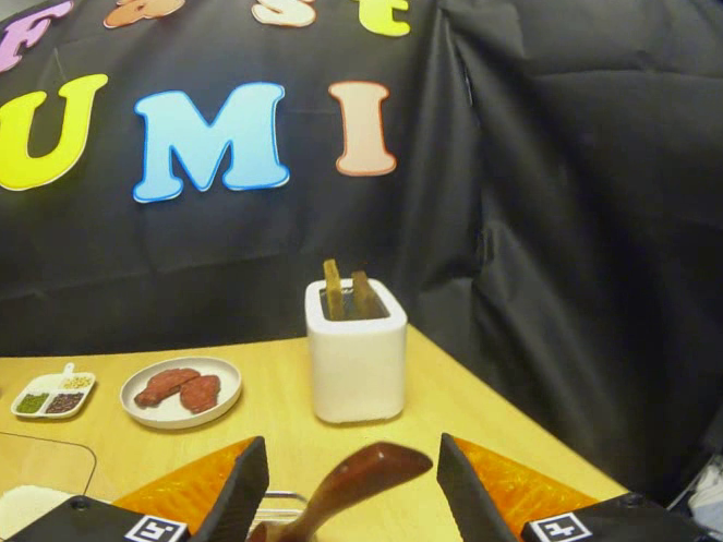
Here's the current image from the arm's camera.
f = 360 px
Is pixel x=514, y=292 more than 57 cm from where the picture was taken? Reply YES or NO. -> YES
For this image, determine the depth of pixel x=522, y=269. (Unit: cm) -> It's 81.3 cm away.
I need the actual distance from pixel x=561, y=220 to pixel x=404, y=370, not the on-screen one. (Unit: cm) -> Best guess: 56.7 cm.
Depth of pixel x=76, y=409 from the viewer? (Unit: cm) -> It's roughly 36.6 cm from the lens.
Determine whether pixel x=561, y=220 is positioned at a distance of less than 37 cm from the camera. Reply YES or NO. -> NO
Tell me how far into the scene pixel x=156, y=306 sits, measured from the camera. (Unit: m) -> 0.695 m from the camera.
